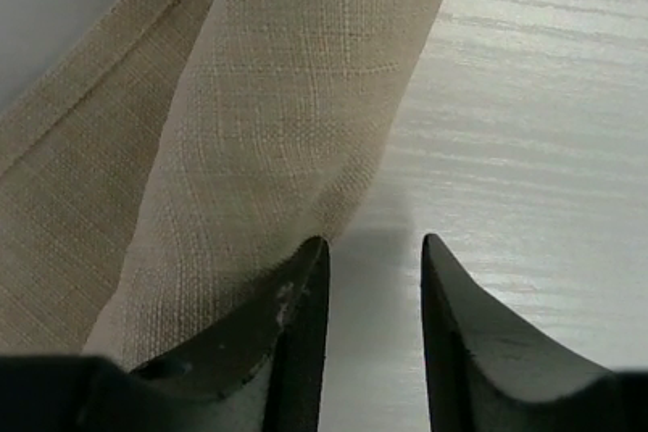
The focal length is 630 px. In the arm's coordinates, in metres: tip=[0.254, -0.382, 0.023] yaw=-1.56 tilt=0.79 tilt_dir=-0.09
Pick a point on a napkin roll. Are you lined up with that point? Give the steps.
Napkin roll: at (319, 55)
Spot straight below the gripper: (365, 239)
Gap right in the image ≈ -0.012 m
Gap up in the image ≈ 0.043 m
Image right, in the arm's axes = (cos(yaw), sin(yaw)) = (cos(-1.56), sin(-1.56)) = (0.011, -1.000)
Image up, in the arm's axes = (-sin(yaw), cos(yaw)) = (1.000, 0.011)
Move = gap right · image right + gap up · image up = -0.012 · (0.011, -1.000) + 0.043 · (1.000, 0.011) = (0.043, 0.012) m
Target = tip + move = (0.254, -0.382) + (0.043, 0.012) = (0.297, -0.370) m
Distance to move = √(0.043² + 0.012²) = 0.045 m
Lined up (within 0.02 m)? 0.045 ≥ 0.02, so no
